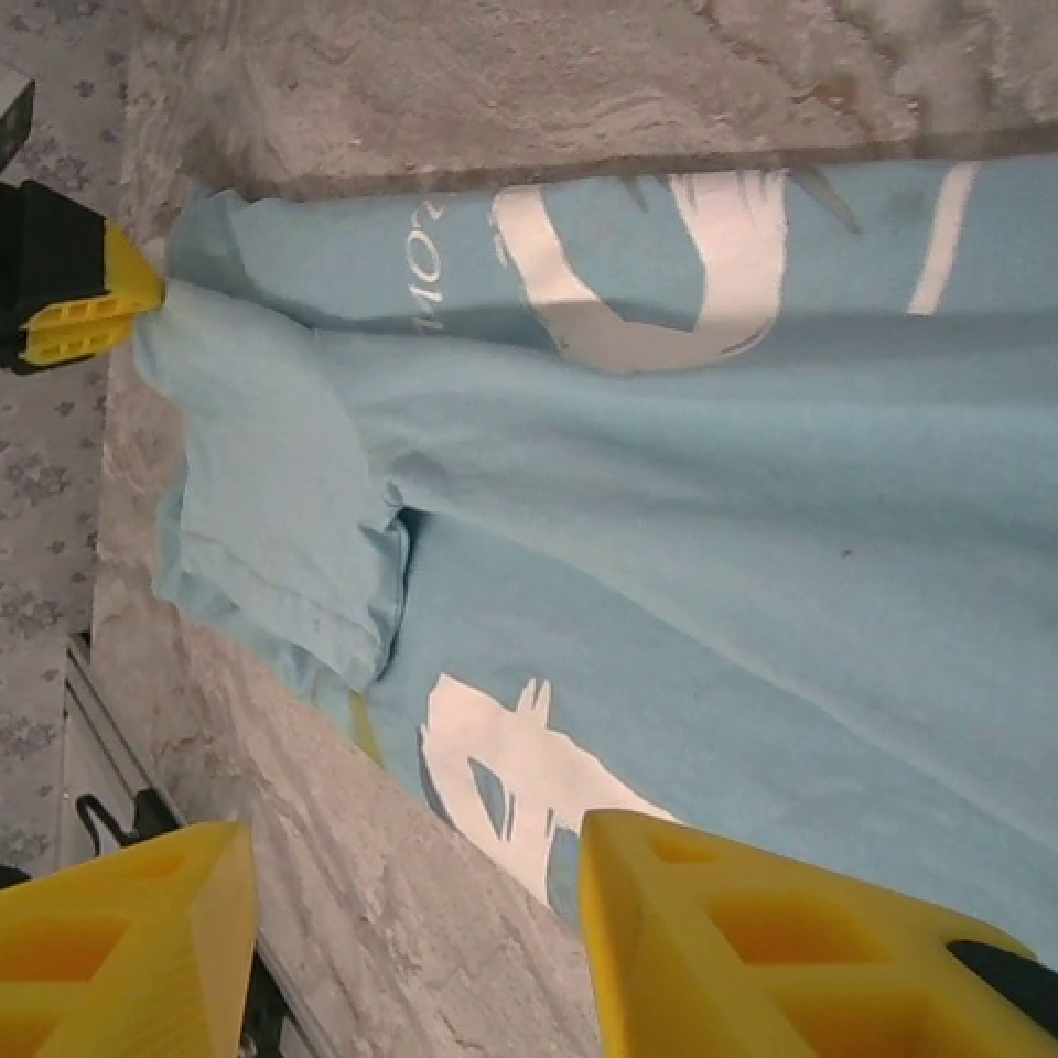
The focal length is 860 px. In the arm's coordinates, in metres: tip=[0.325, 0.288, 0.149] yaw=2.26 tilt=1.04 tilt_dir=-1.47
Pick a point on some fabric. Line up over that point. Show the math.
Fabric: at (779, 594)
Spot straight below the gripper: (961, 720)
Error right in the image ≈ -0.037 m
Error up in the image ≈ 0.024 m
Image right, in the arm's axes = (cos(yaw), sin(yaw)) = (cos(2.26), sin(2.26)) = (-0.636, 0.772)
Image up, in the arm's axes = (-sin(yaw), cos(yaw)) = (-0.772, -0.636)
Move = error right × image right + error up × image up = -0.037 × (-0.636, 0.772) + 0.024 × (-0.772, -0.636) = (0.005, -0.044) m
Goal = tip + move = (0.325, 0.288) + (0.005, -0.044) = (0.330, 0.244) m
Distance to move = √(0.005² + (-0.044)²) = 0.044 m
Lined up to begin with (within 0.02 m)? 0.044 ≥ 0.02, so no
